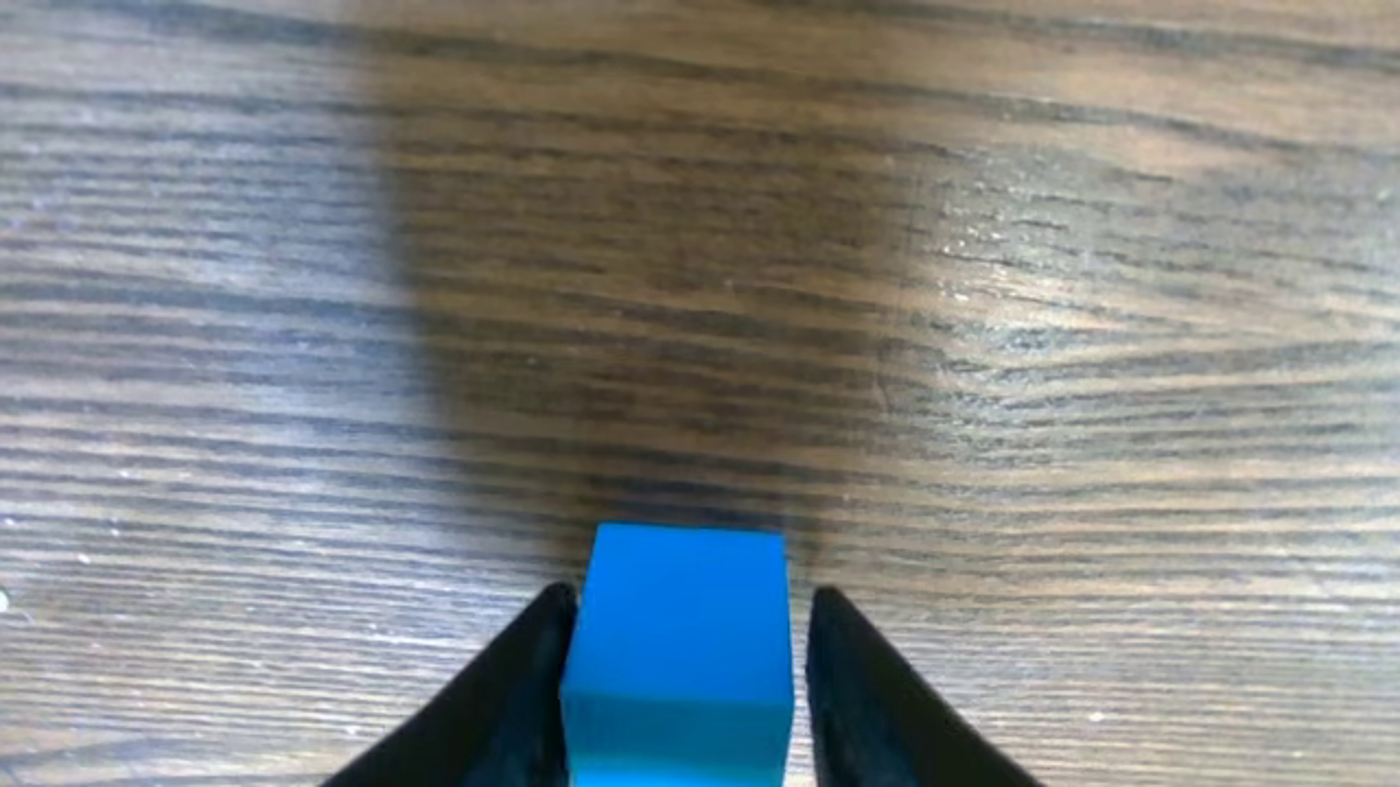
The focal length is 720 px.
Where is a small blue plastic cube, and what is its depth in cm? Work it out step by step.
Pixel: (679, 670)
Edges: (569, 654), (790, 654)
Size in pixels = 790 - 569 = 221 px
Physical size ≈ 2.4 cm
Depth = focal length · physical size / size in pixels = 720 · 2.4 / 221 = 7.8 cm
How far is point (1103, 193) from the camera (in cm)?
7.3
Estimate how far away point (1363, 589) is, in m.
0.101
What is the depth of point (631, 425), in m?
0.090
